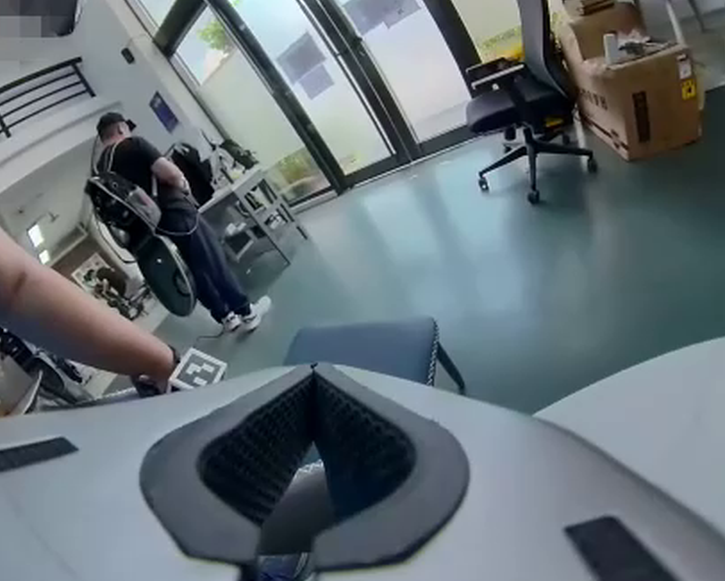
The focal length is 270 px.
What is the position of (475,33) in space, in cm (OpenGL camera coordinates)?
(94.7, 181.6, -142.8)

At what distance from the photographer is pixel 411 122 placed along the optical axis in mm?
2112

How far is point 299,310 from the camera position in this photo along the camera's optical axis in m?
1.68

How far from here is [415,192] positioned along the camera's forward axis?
6.495 feet

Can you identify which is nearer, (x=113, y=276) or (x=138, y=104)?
(x=138, y=104)

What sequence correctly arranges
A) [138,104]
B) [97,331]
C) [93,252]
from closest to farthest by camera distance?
[97,331] → [138,104] → [93,252]

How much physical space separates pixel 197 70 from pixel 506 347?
3562 mm

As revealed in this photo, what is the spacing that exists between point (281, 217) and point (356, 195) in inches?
30.03

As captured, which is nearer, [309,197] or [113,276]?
[309,197]

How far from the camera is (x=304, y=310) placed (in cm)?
165.4

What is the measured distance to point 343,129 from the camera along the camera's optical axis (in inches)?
89.51

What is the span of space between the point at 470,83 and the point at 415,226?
130.3 centimetres

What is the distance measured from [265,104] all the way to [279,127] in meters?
0.29

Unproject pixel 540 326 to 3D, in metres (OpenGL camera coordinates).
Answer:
(0.610, -0.139, -0.894)

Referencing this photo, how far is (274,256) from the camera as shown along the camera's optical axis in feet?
8.18

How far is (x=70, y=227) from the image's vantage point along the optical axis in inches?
165.53

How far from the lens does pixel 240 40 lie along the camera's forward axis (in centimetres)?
167.2

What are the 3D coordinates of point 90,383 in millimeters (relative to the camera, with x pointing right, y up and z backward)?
(-3964, -1662, -2873)

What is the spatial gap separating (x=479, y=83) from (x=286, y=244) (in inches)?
78.87

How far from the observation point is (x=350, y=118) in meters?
2.17

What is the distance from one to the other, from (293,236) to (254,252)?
447mm

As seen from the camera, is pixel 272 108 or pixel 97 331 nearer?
pixel 97 331

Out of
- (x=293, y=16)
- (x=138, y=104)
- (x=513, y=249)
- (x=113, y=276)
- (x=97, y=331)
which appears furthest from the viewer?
(x=113, y=276)
